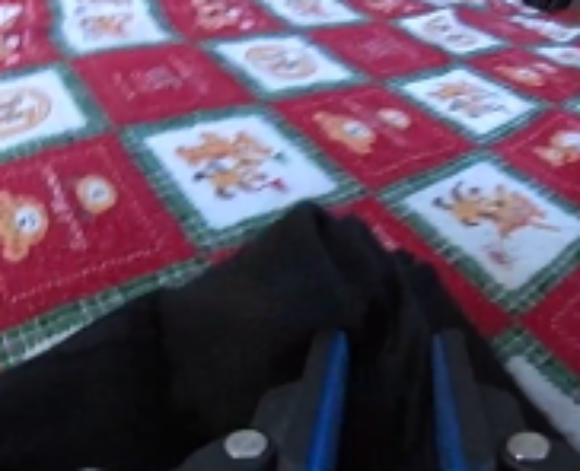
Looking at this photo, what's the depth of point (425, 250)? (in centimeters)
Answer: 24.6 cm
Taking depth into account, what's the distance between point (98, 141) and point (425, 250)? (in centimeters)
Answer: 18.0 cm
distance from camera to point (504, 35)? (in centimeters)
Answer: 49.0 cm
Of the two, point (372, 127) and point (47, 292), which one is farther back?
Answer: Point (372, 127)
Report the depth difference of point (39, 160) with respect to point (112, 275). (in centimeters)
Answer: 4.1 cm
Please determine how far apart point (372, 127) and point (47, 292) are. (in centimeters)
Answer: 21.7 cm
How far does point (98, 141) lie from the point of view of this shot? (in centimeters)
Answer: 26.8 cm
